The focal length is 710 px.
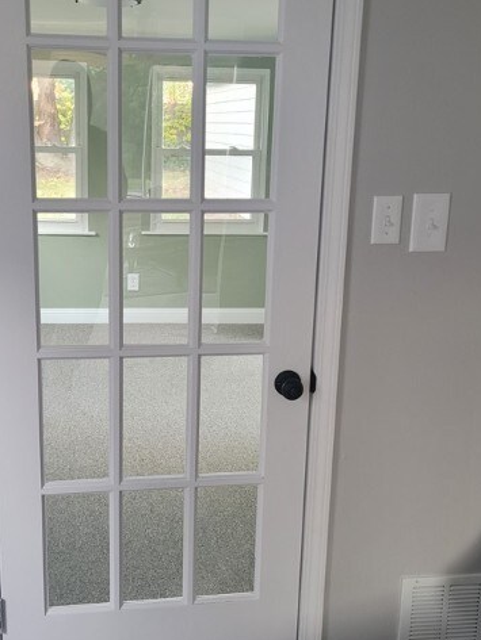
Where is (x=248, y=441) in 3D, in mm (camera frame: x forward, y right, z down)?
(1849, 19, 317)

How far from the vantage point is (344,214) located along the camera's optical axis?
5.59ft

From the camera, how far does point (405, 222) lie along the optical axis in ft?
5.76

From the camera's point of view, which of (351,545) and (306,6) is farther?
(351,545)

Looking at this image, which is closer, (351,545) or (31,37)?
(31,37)

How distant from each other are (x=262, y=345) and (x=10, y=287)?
2.05 feet

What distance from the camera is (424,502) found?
194 centimetres

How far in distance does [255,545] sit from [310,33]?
1287 millimetres

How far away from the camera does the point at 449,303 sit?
1.83 meters

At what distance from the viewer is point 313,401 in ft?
5.98

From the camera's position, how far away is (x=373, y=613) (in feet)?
6.51

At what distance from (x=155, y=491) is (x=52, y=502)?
10.4 inches

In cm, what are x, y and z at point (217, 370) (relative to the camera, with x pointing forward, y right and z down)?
(177, -6, 13)

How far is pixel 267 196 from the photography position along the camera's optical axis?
1.70 metres

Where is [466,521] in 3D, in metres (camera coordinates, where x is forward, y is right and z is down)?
(1.98, 0.61, 0.55)

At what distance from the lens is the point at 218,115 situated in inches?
64.2

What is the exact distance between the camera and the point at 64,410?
1723 mm

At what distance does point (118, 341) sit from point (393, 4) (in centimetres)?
100

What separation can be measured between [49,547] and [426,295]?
115 centimetres

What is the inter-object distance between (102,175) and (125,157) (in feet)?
0.22

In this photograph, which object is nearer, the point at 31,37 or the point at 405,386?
the point at 31,37
